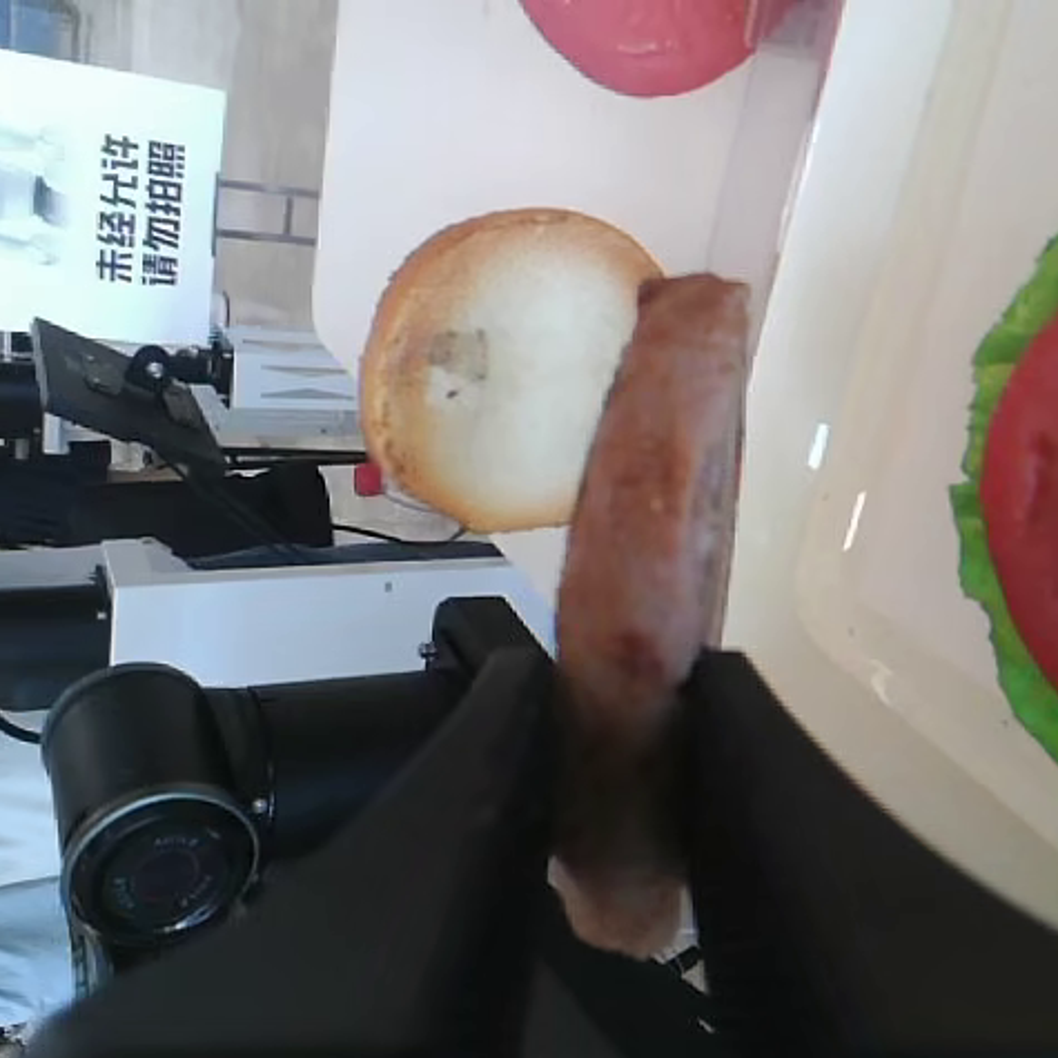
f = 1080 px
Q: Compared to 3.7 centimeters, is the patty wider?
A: No
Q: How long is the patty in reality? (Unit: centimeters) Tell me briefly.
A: Measured along its longest side, the patty is about 7.6 centimeters.
